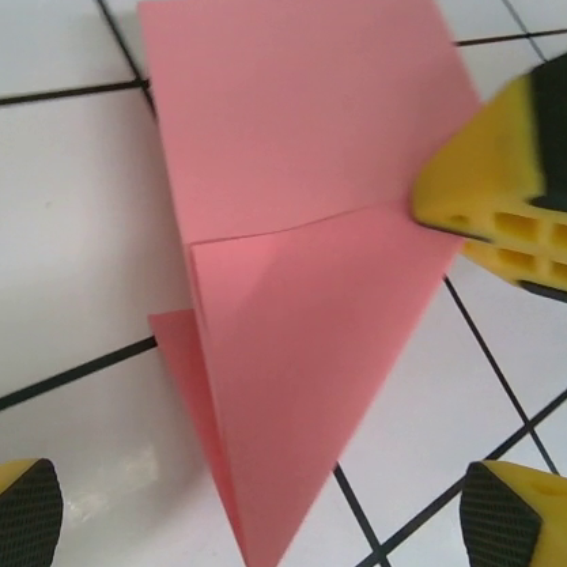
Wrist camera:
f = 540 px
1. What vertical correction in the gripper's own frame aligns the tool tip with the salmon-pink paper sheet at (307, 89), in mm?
up 53 mm
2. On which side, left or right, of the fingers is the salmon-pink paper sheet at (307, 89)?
right
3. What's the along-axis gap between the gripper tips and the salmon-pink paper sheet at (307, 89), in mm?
121 mm
